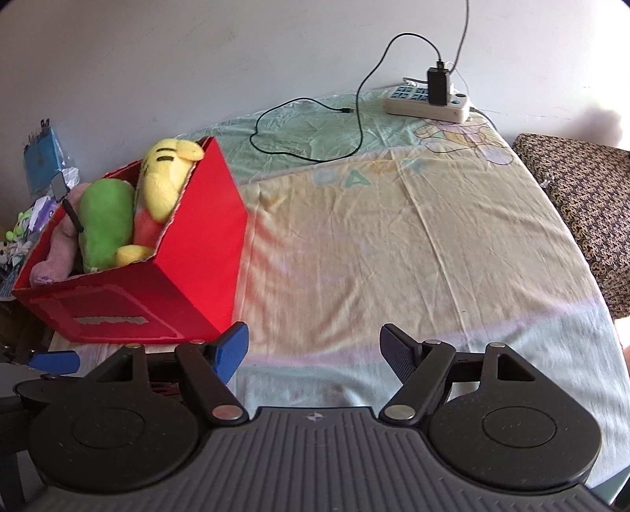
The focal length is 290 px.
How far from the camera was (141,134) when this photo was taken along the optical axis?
69.9 cm

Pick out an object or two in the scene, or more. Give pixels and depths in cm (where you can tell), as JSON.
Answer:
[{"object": "pastel bed sheet", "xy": [394, 244], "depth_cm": 31.6}, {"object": "patterned cushion", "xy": [582, 205]}, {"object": "black cable", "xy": [323, 161]}, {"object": "white power strip", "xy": [427, 104], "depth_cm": 46.6}, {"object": "red cardboard box", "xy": [205, 244], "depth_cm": 26.3}, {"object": "red shirt", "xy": [147, 230], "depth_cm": 22.8}]

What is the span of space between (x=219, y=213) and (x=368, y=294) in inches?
7.05

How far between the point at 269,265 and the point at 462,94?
19.60 inches

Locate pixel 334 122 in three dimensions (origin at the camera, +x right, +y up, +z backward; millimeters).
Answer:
(33, 265, -539)

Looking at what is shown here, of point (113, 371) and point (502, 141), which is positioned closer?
point (113, 371)

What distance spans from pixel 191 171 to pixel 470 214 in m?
0.313

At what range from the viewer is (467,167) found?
0.375 m

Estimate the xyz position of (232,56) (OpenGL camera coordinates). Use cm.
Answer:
(-20.3, 47.4, -56.0)

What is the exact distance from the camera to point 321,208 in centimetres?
38.0

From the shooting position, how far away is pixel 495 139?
413 mm

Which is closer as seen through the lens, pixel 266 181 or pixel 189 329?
pixel 189 329

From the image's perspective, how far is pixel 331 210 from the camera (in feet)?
1.217

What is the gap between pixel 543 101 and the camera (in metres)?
0.567

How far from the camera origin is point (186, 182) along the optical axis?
243 millimetres

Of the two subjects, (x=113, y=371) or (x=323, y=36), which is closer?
(x=113, y=371)

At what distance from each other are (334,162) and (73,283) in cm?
38.0

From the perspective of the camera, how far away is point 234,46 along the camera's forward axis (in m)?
0.540
